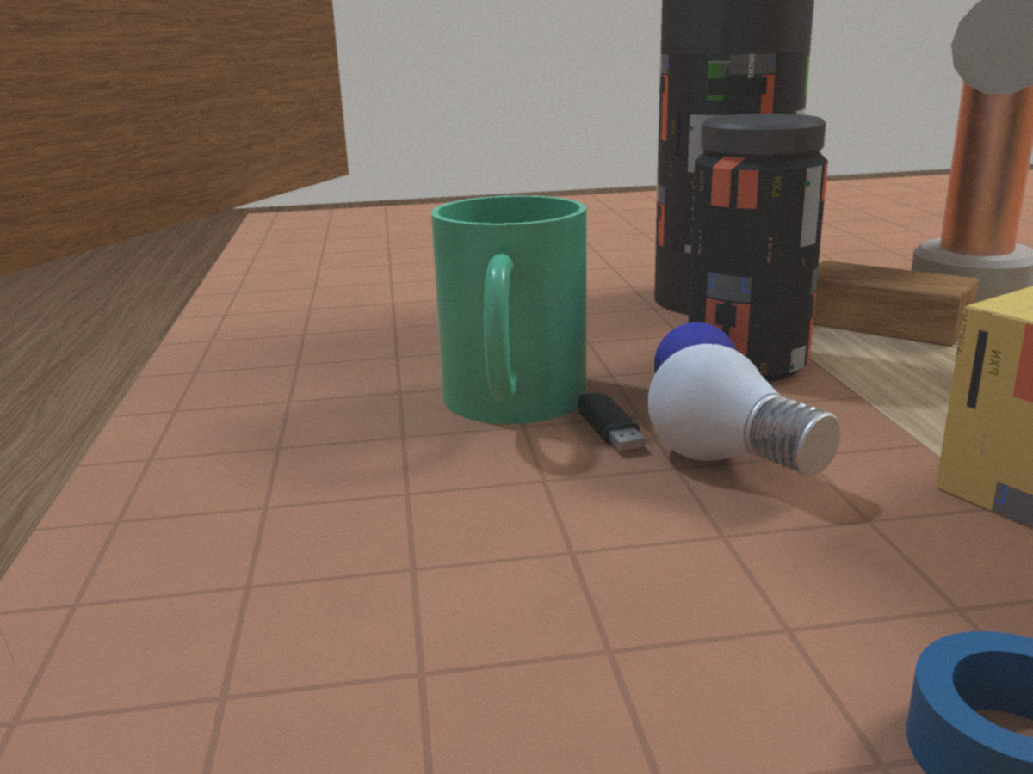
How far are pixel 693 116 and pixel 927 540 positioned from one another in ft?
0.993

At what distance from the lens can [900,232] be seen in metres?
0.779

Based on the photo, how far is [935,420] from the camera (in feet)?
1.372

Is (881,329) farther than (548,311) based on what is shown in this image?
Yes

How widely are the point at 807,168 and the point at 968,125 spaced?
0.180 m

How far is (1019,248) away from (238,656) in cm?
52.1

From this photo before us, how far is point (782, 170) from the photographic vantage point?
42.3 cm

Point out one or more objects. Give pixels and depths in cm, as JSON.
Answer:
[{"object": "block", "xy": [893, 302], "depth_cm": 51.9}, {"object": "mug", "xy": [533, 306], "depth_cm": 40.9}]

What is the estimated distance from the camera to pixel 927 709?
22.1 cm

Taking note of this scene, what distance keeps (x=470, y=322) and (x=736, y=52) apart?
23.5cm

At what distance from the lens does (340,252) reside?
774mm

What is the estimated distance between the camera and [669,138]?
0.555 m

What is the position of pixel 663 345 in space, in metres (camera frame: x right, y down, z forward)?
(0.069, -0.020, 0.433)

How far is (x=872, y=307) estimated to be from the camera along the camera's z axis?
527 mm

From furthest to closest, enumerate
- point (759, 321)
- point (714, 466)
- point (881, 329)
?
point (881, 329) > point (759, 321) > point (714, 466)

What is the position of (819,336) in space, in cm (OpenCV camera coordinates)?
(17.6, -2.9, 53.2)

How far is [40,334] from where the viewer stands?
8.984 ft

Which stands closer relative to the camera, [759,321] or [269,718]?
[269,718]
